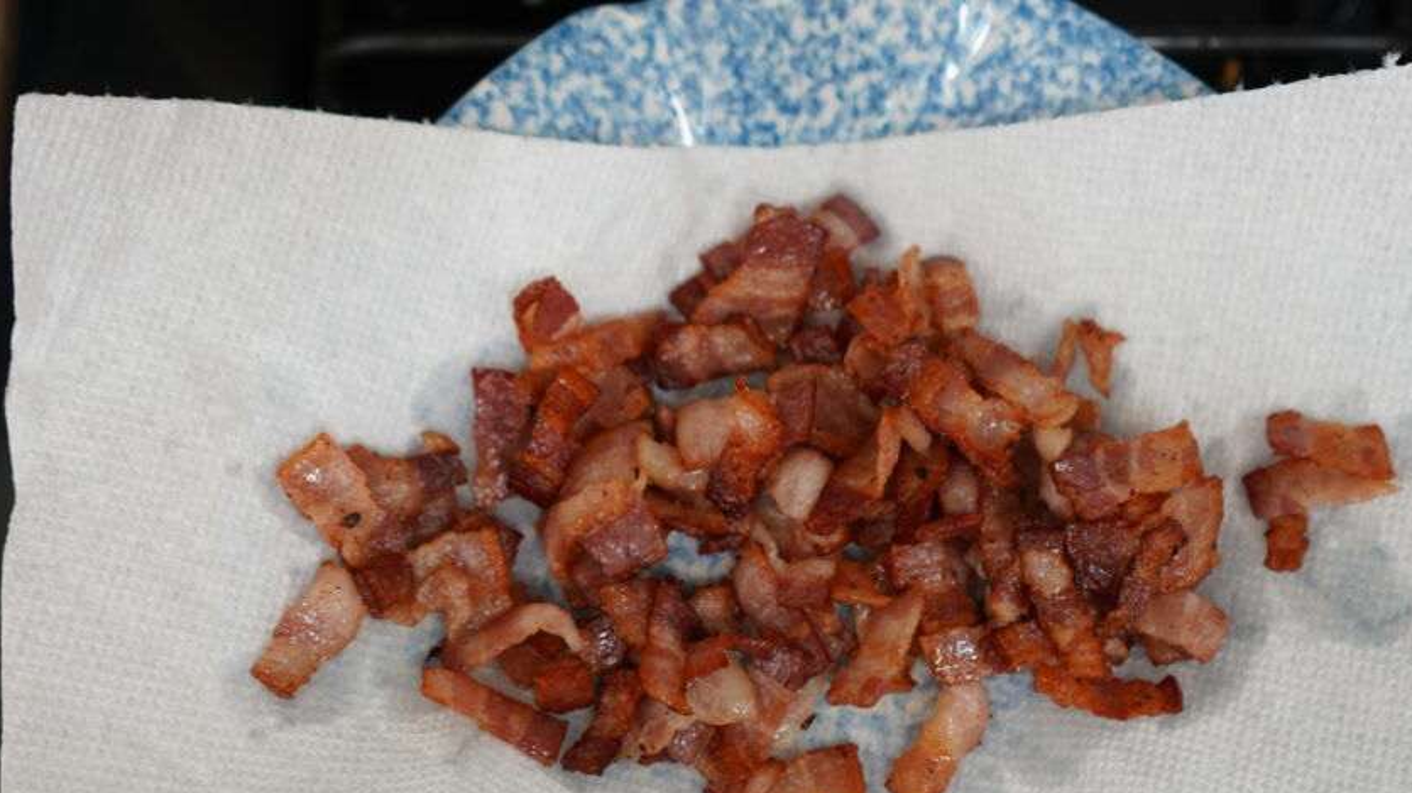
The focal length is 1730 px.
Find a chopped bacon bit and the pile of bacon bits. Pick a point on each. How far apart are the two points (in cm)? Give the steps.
Chopped bacon bit: at (1125, 467), depth ~ 29.0 cm
Pile of bacon bits: at (809, 508), depth ~ 29.5 cm
Gap across the image ~ 5.4 cm
Depth gap = 29.5 - 29.0 = 0.5 cm
Total distance = sqrt(gap across the image**2 + depth gap**2) = sqrt(5.4**2 + 0.5**2) = 5.4 cm
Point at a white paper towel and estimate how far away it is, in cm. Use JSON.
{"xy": [1057, 222], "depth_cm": 30.5}
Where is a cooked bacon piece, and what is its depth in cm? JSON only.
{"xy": [1308, 487], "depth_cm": 28.8}
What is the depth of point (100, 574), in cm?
28.2
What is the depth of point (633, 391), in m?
0.304
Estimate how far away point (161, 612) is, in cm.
28.5
